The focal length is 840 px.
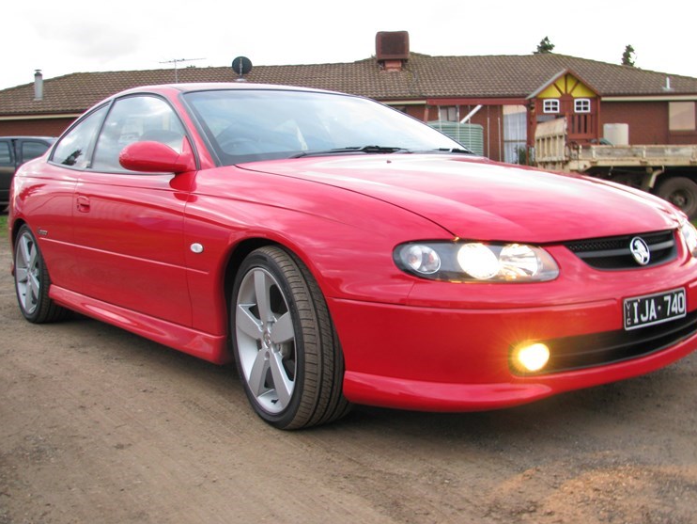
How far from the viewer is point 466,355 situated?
2.76 m

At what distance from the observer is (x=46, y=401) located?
3.74m

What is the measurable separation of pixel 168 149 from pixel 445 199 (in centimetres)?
143

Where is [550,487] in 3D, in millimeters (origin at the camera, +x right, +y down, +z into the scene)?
(624, 695, 2582)

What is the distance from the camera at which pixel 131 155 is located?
3.76 m

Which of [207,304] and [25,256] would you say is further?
[25,256]

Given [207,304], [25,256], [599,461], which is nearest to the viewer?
[599,461]

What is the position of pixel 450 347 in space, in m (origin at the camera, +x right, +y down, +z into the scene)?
(0.34, 0.28, 2.76)

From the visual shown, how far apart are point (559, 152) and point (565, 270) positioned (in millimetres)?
11906

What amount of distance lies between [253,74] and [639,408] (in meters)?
35.2

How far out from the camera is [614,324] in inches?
112

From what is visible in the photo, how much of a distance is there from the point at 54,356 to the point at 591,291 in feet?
10.1

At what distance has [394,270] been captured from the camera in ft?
9.19

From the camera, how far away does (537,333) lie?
108 inches

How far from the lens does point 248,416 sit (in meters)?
3.45

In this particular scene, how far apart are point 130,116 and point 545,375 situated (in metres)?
2.86

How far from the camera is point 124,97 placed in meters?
4.79

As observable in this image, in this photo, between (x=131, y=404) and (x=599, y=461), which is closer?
(x=599, y=461)

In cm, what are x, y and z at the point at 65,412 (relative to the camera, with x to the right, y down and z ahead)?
(-121, 64, 356)

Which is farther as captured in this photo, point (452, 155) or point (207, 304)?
point (452, 155)

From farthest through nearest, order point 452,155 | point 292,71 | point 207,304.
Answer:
point 292,71, point 452,155, point 207,304

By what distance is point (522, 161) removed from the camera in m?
20.9

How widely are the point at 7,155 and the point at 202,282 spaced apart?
16.9m
